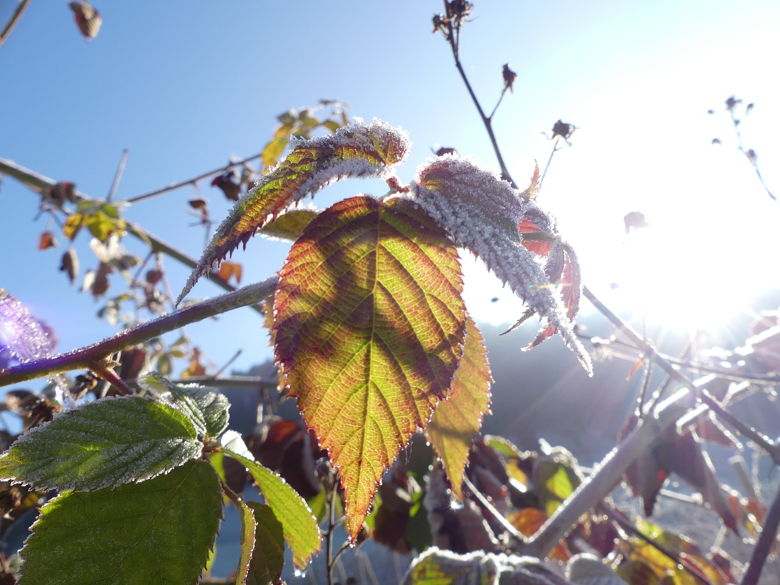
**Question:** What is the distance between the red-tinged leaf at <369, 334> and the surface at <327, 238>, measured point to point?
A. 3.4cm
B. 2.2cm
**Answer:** B

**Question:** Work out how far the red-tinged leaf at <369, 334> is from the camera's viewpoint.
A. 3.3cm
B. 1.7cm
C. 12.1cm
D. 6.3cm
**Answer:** C

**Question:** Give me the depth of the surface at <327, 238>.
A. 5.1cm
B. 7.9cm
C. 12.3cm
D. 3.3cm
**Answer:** C

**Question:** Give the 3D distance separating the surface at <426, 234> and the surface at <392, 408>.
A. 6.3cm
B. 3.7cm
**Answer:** B

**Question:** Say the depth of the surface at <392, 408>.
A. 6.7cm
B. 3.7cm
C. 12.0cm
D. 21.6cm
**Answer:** C

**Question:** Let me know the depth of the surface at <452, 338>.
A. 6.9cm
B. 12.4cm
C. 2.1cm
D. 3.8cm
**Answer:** B

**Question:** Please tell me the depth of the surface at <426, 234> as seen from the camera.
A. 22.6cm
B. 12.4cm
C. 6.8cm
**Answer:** B

